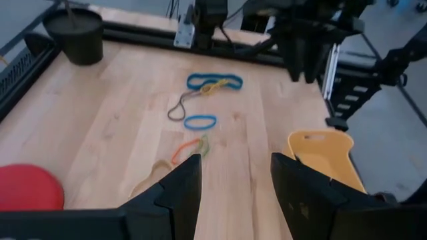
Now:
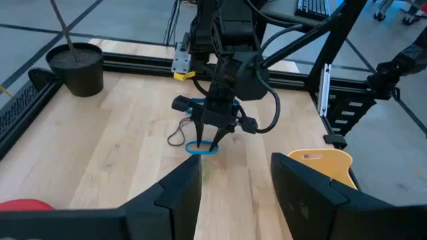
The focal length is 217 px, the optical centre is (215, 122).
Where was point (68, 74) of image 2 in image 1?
[66, 40]
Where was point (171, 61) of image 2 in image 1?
[174, 33]
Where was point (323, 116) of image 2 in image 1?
[327, 99]
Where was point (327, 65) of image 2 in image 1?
[336, 45]
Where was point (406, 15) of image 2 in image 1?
[420, 1]
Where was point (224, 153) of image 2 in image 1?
[225, 129]
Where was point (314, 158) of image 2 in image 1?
[315, 139]
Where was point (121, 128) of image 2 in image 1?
[120, 99]
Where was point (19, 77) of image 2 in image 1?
[15, 44]
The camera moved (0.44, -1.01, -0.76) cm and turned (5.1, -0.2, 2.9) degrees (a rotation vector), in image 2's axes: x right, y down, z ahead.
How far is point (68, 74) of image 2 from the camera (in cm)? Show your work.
Match in image 1: (66, 40)
Lens distortion: small
With the camera's turn undone = (66, 40) rotated by (-5.1, 0.2, -2.9) degrees = (68, 69)
Parallax in y = 69 - 74 = -5 px, too small to triangulate
Depth ≈ 48.0 cm
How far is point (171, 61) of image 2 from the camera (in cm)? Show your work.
Match in image 1: (174, 33)
Lens distortion: small
With the camera's turn undone = (174, 33) rotated by (-5.1, 0.2, -2.9) degrees = (172, 57)
Parallax in y = 57 - 61 = -4 px, too small to triangulate
Depth ≈ 68.6 cm
